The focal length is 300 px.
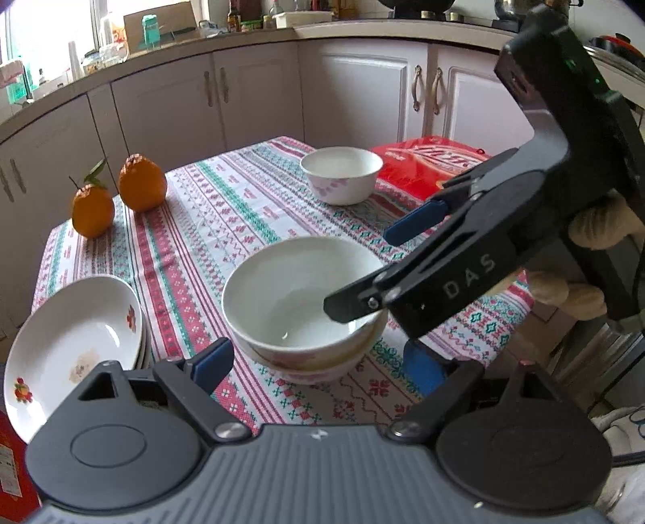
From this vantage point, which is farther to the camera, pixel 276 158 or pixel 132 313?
pixel 276 158

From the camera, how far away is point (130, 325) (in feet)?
0.741

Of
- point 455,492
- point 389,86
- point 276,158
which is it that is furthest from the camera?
point 389,86

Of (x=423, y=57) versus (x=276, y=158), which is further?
(x=423, y=57)

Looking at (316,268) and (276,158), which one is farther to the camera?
(276,158)

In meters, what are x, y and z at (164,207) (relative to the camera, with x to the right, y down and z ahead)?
(-0.245, -0.100, 0.424)

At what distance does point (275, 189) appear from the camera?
1.449 feet

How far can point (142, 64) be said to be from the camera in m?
0.673

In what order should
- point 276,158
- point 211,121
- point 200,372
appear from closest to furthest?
point 200,372
point 276,158
point 211,121

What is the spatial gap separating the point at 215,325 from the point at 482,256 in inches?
9.04

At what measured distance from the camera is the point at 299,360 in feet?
0.513

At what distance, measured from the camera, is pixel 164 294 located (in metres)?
0.287

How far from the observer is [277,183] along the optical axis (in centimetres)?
45.3

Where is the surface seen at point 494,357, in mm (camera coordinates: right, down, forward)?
(149, 73, 216)

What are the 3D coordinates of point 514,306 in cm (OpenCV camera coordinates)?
(19.4, 3.5, 25.1)

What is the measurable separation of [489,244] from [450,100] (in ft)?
2.625

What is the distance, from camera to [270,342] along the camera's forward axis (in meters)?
0.204

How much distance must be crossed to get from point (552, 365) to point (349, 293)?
0.926m

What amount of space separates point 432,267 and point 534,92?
9.3cm

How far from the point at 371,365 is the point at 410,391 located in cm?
3.7

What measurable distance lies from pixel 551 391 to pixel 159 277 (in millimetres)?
350

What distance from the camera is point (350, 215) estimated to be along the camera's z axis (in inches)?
14.94

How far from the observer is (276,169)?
497 mm
